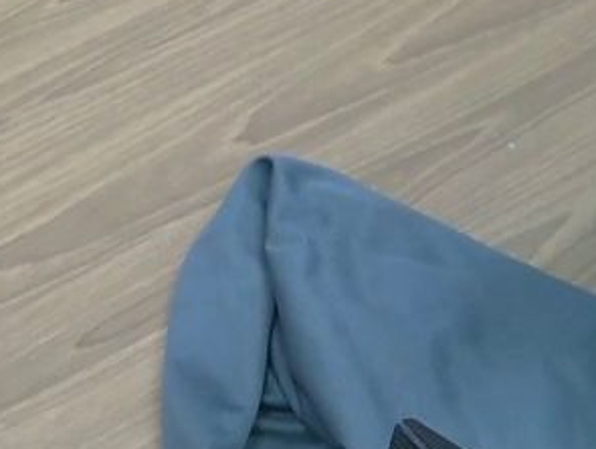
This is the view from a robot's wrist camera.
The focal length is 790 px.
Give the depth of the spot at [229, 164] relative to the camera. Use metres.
0.466
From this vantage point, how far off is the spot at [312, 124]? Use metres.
0.485
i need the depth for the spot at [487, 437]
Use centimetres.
32.7
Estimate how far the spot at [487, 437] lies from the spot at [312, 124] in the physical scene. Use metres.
0.227
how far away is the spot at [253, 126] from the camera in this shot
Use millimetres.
483
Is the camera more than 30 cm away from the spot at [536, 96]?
Yes
